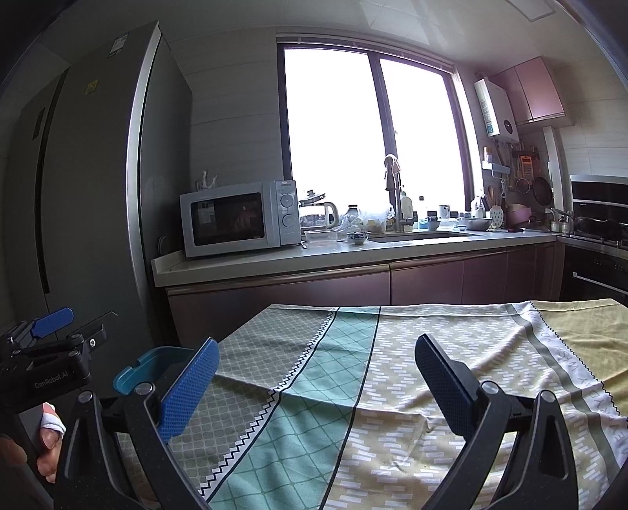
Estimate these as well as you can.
[INFO] further back: the tablecloth seen at x=393, y=373 or the spot at x=179, y=91: The spot at x=179, y=91
[INFO] further back: the bin seen at x=149, y=367 or the spot at x=190, y=273: The spot at x=190, y=273
[INFO] further back: the spot at x=390, y=274 or the spot at x=174, y=285: The spot at x=390, y=274
[INFO] further back: the spot at x=243, y=143 or the spot at x=483, y=175: The spot at x=483, y=175
